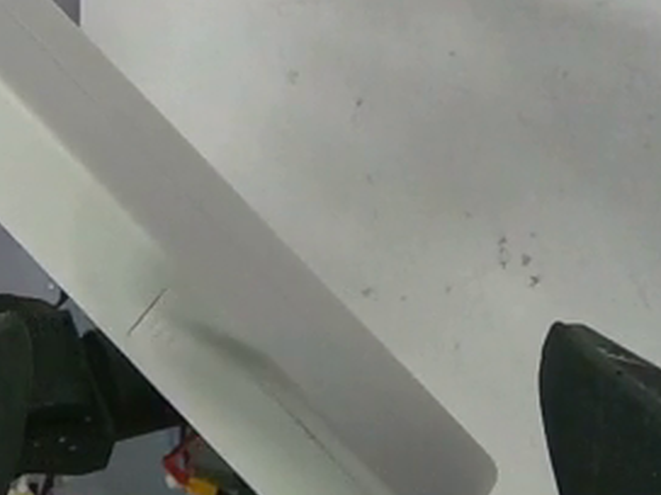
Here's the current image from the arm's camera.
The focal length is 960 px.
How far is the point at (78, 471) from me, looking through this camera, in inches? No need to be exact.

The camera is 19 in from the point at (78, 471).

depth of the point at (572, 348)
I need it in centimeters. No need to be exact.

It's about 13 cm away.

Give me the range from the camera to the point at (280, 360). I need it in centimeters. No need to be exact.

15 cm.

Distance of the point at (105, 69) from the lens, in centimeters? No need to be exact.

About 15 cm.

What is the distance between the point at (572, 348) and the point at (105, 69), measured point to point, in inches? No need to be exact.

It comes to 3 in.

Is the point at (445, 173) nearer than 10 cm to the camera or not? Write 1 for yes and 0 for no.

0

